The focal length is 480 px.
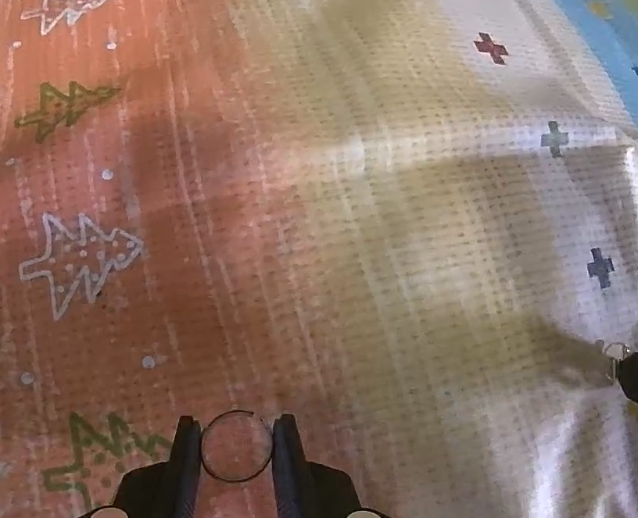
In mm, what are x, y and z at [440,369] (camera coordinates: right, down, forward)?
(39, 34, 146)

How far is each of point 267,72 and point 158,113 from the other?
0.150 feet

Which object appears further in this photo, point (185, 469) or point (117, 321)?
point (117, 321)

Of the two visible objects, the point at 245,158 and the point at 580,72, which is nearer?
the point at 245,158

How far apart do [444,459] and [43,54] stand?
0.218 metres

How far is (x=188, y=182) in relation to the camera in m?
0.155

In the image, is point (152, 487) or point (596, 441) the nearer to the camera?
point (152, 487)

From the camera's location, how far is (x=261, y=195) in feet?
0.519

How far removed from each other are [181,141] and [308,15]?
0.296 ft

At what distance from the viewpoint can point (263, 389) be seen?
13.6cm

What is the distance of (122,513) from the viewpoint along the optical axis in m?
0.066

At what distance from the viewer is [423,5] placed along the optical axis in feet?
0.698

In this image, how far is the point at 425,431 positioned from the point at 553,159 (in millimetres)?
127

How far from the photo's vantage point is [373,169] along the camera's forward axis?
0.169 metres

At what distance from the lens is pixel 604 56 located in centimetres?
23.9

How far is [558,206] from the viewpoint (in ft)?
0.585

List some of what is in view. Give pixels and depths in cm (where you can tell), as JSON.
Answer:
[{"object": "thin plain ring", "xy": [237, 449]}, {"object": "striped printed cloth", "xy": [384, 207], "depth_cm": 16.4}]

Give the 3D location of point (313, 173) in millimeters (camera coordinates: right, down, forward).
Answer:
(-2, -29, 164)
